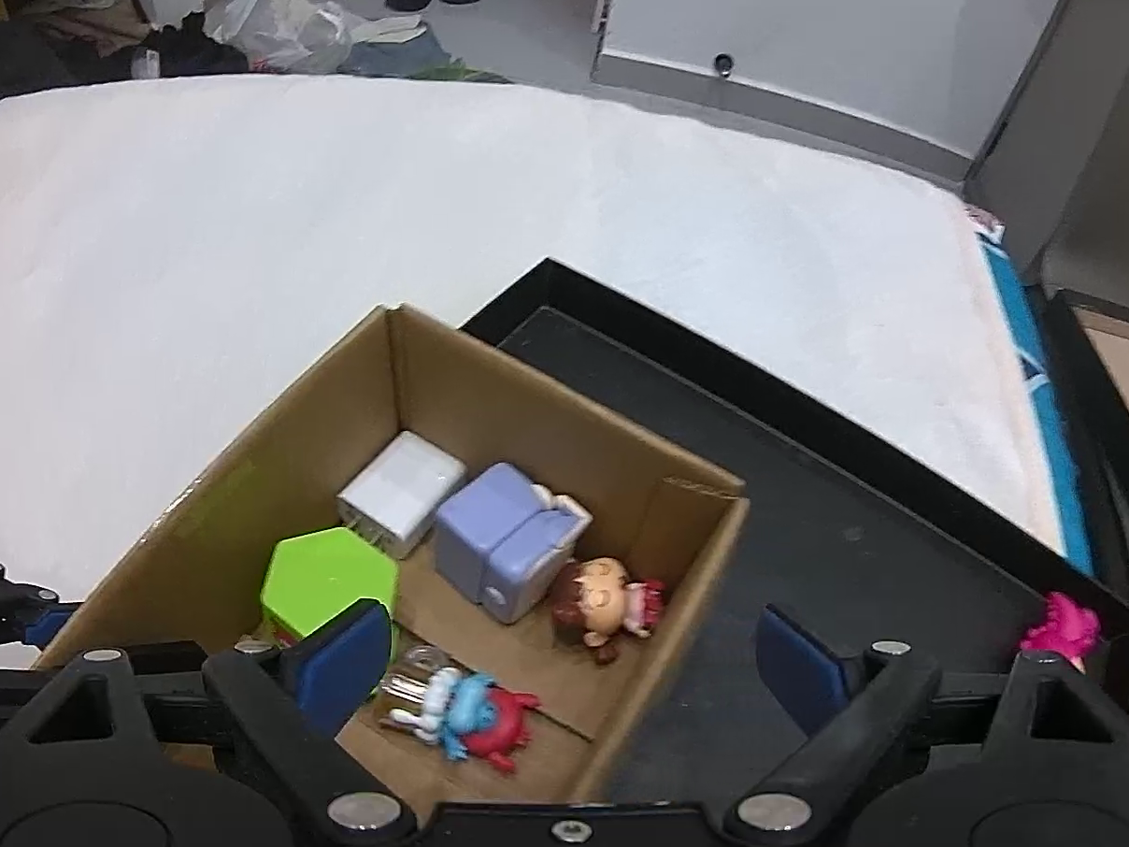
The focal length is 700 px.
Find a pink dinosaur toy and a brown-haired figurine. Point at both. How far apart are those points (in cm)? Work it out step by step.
Pink dinosaur toy: at (1067, 629), depth ≈ 28.5 cm
Brown-haired figurine: at (595, 600), depth ≈ 26.2 cm
Difference in the image plane ≈ 25.1 cm
Depth difference = 28.5 - 26.2 = 2.3 cm
Distance = √(difference in the image plane² + depth difference²) = √(25.1² + 2.3²) = 25.2 cm
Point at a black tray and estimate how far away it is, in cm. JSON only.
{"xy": [860, 541], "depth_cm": 33.5}
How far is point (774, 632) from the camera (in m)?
0.117
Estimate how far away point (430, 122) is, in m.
0.489
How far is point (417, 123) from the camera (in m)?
0.487
